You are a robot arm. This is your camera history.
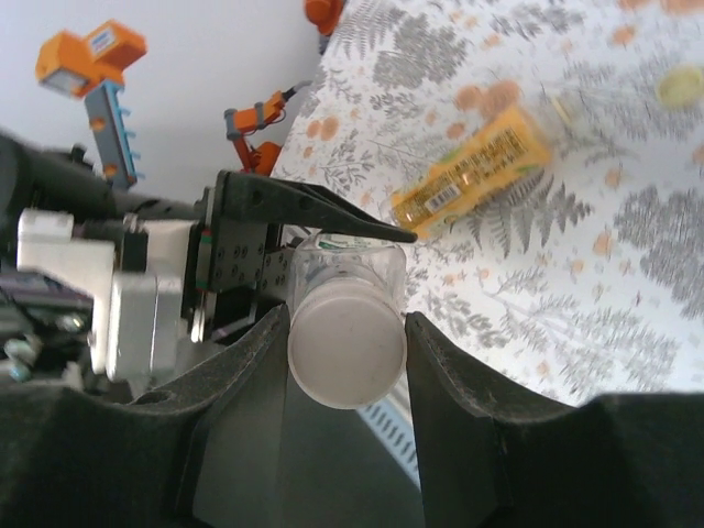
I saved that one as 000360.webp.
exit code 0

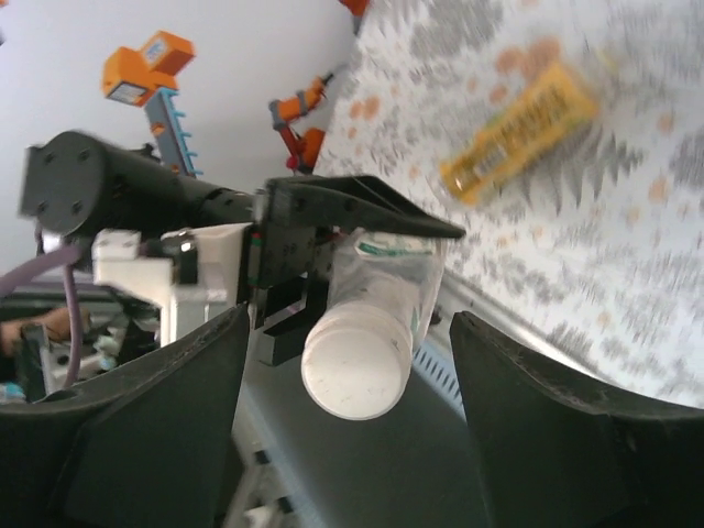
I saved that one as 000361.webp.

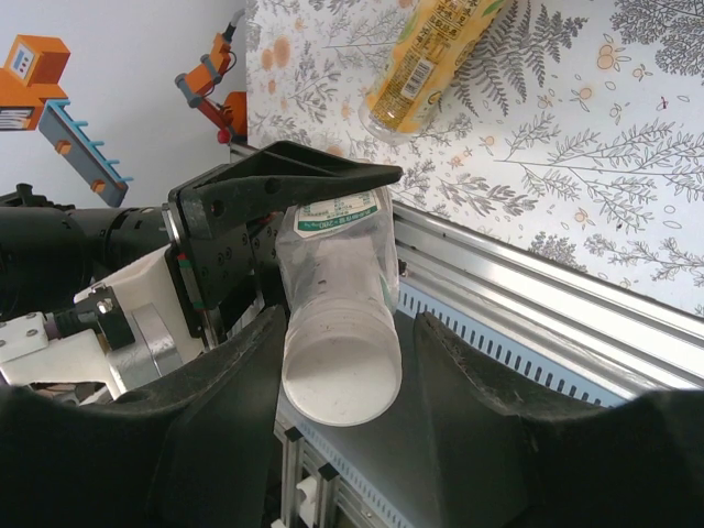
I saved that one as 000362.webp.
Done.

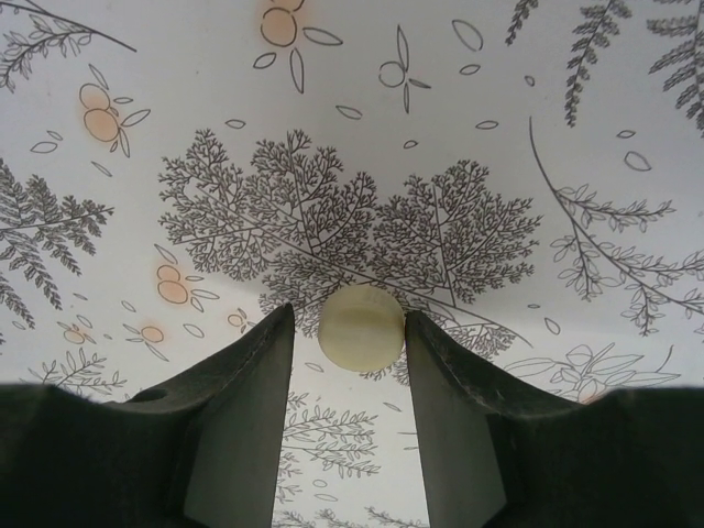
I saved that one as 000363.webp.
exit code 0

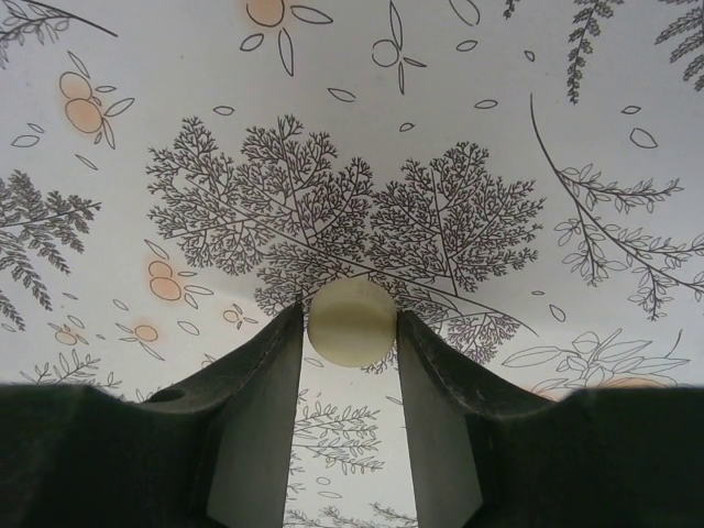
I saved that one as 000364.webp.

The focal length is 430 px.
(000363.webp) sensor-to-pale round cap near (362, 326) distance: 14 cm
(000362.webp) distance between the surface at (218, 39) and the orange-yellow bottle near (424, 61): 48 cm
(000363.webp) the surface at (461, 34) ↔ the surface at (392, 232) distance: 6 cm
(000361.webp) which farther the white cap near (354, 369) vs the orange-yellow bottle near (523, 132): the orange-yellow bottle
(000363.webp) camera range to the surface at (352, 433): 19 cm
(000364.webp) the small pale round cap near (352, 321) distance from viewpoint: 14 cm
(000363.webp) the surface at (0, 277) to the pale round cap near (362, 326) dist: 14 cm
